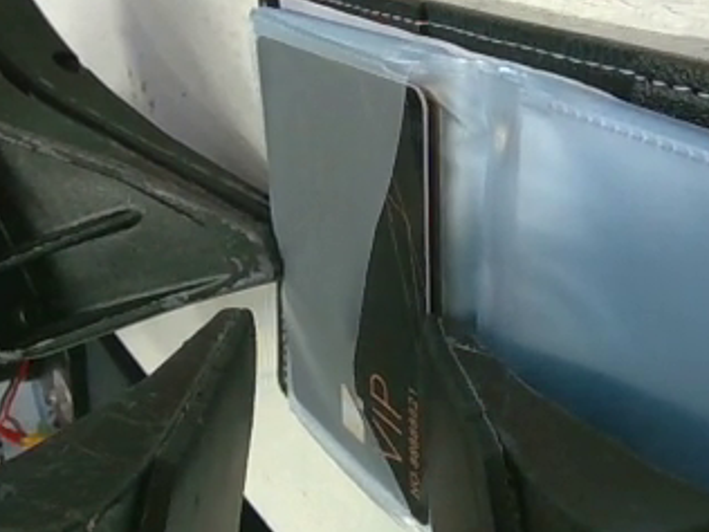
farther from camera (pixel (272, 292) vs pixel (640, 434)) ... pixel (272, 292)
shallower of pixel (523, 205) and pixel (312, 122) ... pixel (523, 205)
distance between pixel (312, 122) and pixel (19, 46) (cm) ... 9
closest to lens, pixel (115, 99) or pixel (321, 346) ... pixel (321, 346)
